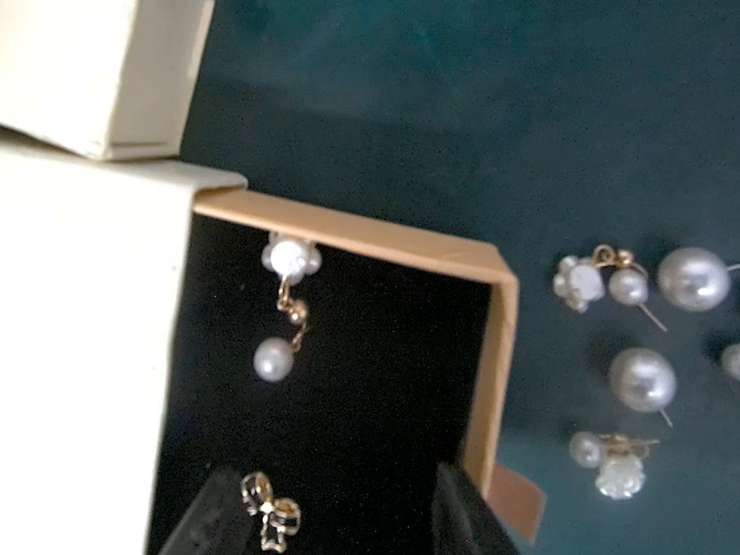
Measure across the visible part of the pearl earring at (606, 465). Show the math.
Actual size ≈ 1.7 cm
Endpoints: (573, 460), (643, 471)
Apparent size = √((643 − 573)² + (471 − 460)²) = 71 px
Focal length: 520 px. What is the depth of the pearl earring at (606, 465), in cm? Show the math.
Distance = focal length × actual size / apparent size = 520 × 1.7 / 71 = 12.5 cm
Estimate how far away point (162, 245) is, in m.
0.102
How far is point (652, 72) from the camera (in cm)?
12.5
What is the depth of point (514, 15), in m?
0.127
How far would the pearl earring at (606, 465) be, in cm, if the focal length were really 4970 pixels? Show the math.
Distance = focal length × actual size / apparent size = 4970 × 1.7 / 71 = 119.0 cm
